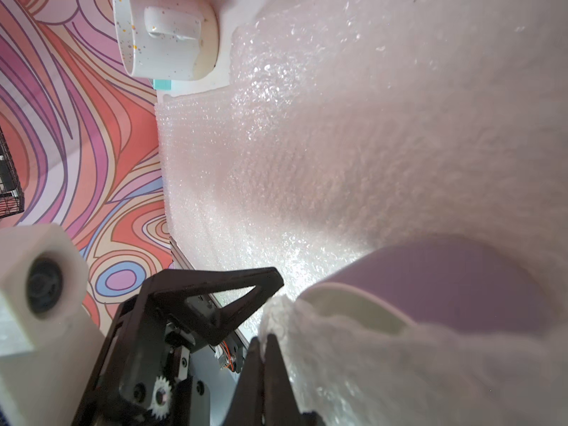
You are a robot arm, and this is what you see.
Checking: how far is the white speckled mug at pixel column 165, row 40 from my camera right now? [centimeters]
Along the camera's viewing axis, the white speckled mug at pixel column 165, row 40 is 22.4cm out.
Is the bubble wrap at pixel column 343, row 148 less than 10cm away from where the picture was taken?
No.
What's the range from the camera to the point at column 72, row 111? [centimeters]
The point at column 72, row 111 appears at a camera distance of 46.9cm.
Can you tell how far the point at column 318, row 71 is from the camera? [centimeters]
From where the picture was taken, the point at column 318, row 71 is about 17.9cm away.
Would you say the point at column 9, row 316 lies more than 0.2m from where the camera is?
No.
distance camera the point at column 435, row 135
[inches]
The point at column 435, row 135 sits 5.2in from the camera.
